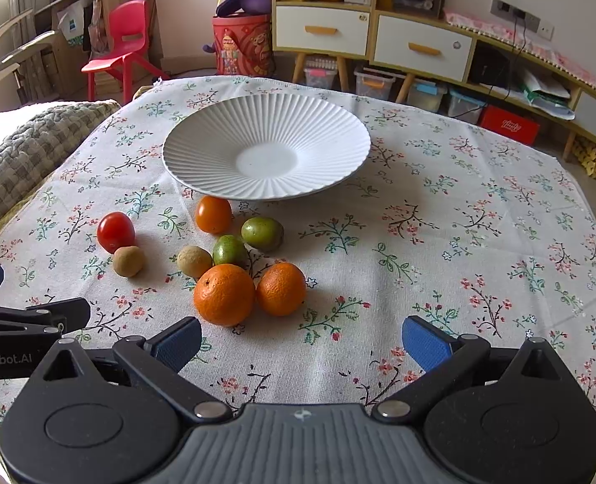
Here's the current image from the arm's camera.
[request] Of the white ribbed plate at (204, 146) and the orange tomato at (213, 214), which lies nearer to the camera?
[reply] The orange tomato is in front.
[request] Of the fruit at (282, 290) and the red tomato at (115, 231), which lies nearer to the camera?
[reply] The fruit is in front.
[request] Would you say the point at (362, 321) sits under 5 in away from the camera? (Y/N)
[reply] N.
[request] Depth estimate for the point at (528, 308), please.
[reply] 8.4 in from the camera.
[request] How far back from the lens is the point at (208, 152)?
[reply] Approximately 12.1 in.
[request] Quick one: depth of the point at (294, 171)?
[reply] 11.9 in, roughly.
